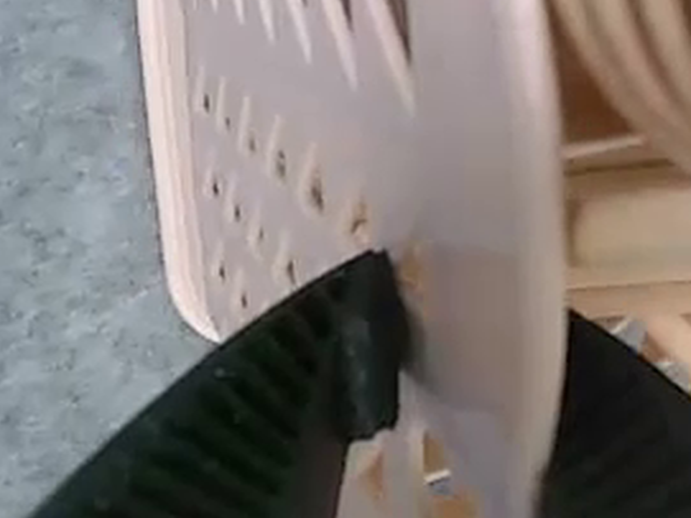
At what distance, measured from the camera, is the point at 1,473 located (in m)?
0.244

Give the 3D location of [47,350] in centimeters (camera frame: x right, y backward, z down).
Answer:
(-5.7, -24.2, 1.7)

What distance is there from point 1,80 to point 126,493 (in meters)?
0.146

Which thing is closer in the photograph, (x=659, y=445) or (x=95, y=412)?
(x=659, y=445)

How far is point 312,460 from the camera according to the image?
0.104 meters

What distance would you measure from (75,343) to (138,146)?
41 mm

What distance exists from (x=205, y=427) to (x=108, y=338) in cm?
14.6

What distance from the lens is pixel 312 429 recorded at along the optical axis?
107mm

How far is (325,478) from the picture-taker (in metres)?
0.105

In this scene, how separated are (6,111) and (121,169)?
0.078 feet

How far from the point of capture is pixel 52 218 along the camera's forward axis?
23.5 centimetres

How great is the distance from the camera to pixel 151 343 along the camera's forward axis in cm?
24.9

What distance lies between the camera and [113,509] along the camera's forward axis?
95 mm

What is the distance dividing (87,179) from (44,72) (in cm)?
2.2

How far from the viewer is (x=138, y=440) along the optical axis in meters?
0.102

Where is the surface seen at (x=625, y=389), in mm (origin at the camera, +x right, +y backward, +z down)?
(26, -108, 12)

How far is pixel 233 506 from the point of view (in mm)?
97

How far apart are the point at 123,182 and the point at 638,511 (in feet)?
0.536

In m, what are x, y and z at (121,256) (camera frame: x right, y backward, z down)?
(-0.044, -0.242, -0.001)
